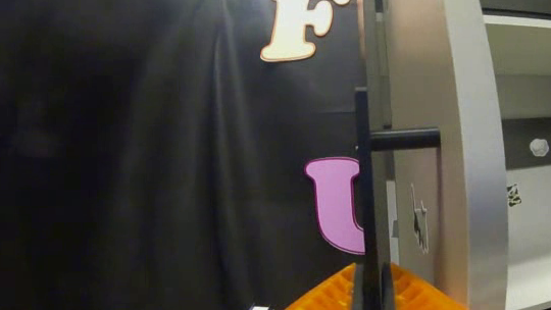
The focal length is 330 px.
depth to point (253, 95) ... 47.6cm.
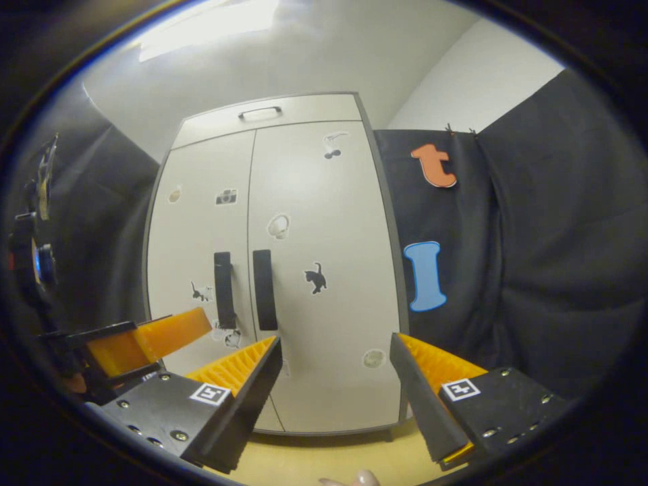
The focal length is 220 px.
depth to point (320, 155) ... 42.8cm.
